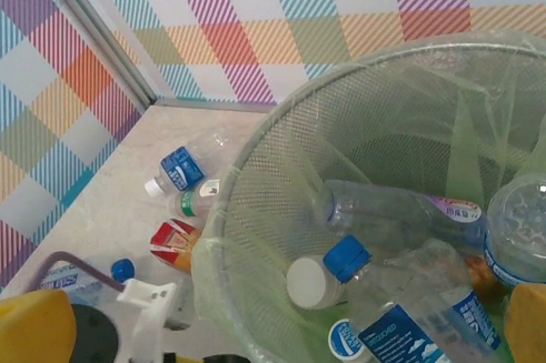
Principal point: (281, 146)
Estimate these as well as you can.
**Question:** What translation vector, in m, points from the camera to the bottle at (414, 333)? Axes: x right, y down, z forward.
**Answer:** (0.083, 0.117, 0.271)

